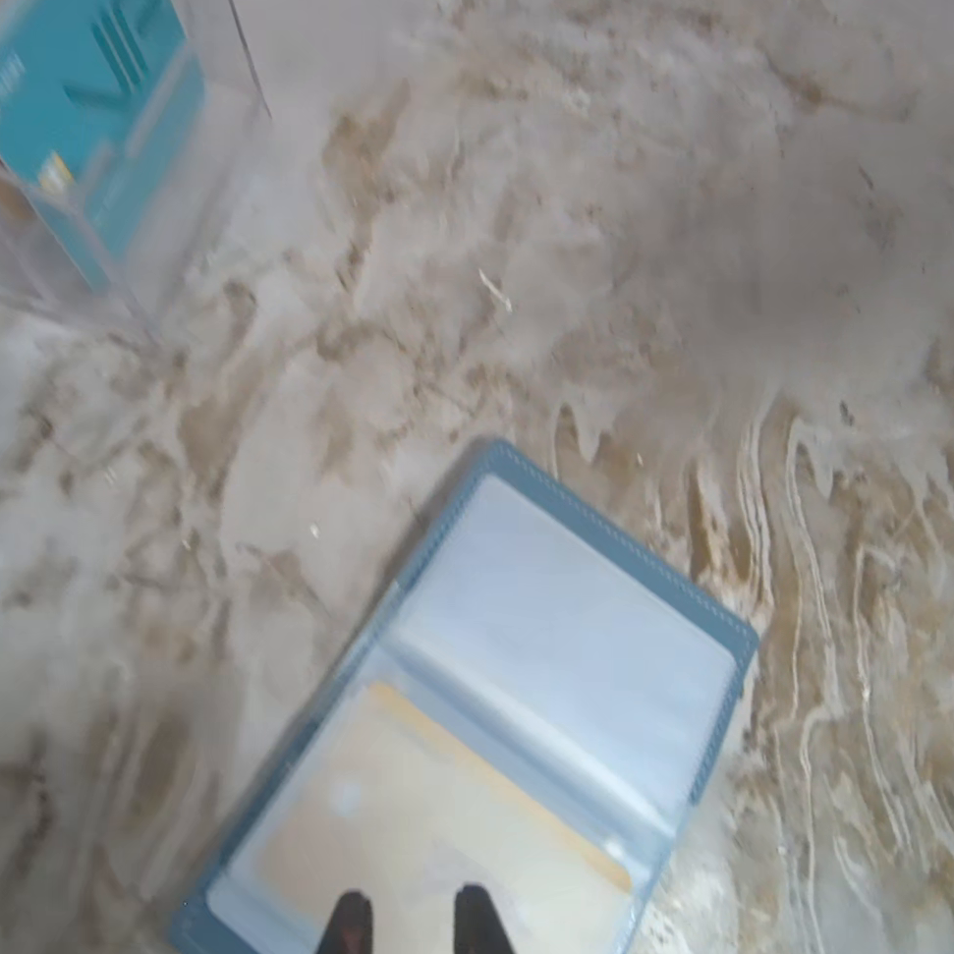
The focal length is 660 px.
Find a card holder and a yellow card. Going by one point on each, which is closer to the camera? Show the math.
Card holder: pixel (562, 600), depth: about 19.6 cm
Yellow card: pixel (429, 804), depth: about 17.2 cm
Comparison: 17.2 < 19.6
Answer: yellow card
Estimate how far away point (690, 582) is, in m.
0.21
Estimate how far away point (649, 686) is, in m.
0.19
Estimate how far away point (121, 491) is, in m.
0.19
